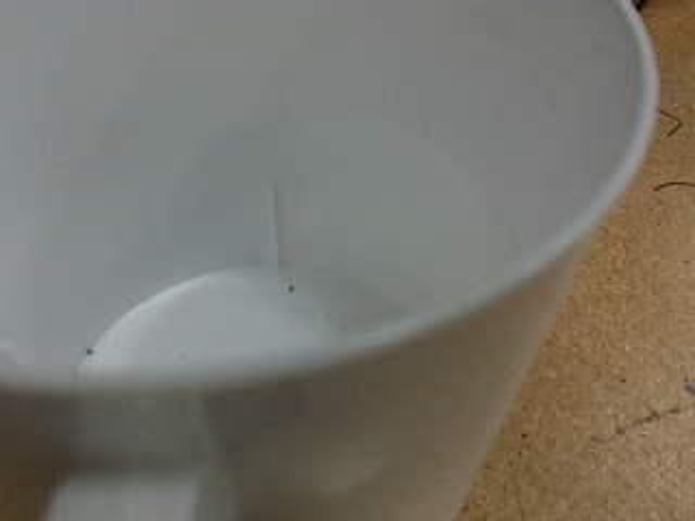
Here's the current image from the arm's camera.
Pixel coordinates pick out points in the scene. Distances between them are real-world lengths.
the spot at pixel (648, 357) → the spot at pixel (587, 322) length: 24 millimetres
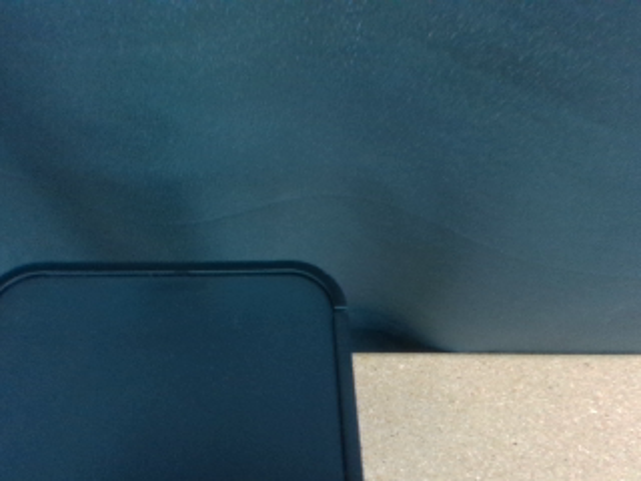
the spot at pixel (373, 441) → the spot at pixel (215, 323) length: 325 millimetres
